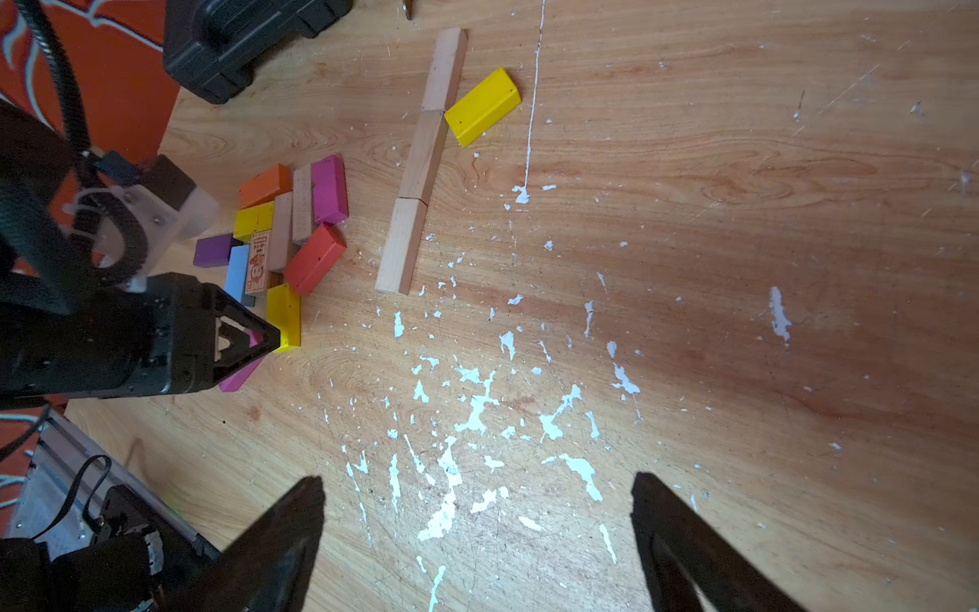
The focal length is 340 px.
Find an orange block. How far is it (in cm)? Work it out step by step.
Pixel: (273, 181)
Edge pixels: (239, 199), (292, 173)
Size in pixels = √((292 - 239)² + (199 - 173)²) = 59 px
True size ≈ 6.7 cm
Depth = focal length × true size / size in pixels = 340 × 6.7 / 59 = 38.6 cm
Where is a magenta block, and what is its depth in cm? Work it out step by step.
Pixel: (331, 211)
Edge pixels: (327, 158), (331, 224)
Size in pixels = √((331 - 327)² + (224 - 158)²) = 66 px
True size ≈ 6.5 cm
Depth = focal length × true size / size in pixels = 340 × 6.5 / 66 = 33.5 cm
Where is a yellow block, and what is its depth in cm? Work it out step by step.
Pixel: (491, 100)
Edge pixels: (470, 91), (495, 123)
Size in pixels = √((495 - 470)² + (123 - 91)²) = 41 px
True size ≈ 3.4 cm
Depth = focal length × true size / size in pixels = 340 × 3.4 / 41 = 28.2 cm
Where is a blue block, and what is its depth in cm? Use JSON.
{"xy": [239, 251], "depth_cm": 36.5}
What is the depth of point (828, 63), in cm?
21.0
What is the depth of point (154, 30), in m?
0.497
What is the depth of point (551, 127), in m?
0.271
